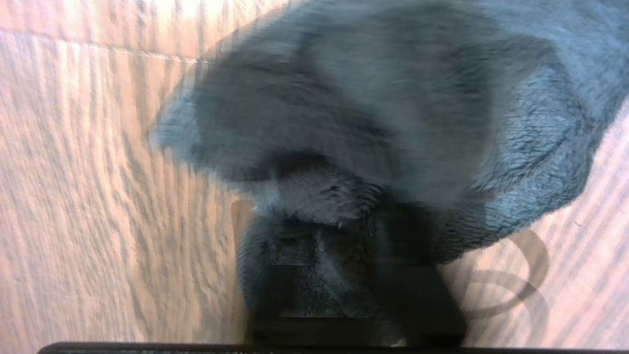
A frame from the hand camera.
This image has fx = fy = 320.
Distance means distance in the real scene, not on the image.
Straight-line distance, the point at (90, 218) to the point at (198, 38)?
11.3 cm
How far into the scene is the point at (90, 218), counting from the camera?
16.5 cm
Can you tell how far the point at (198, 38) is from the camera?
12.3 cm
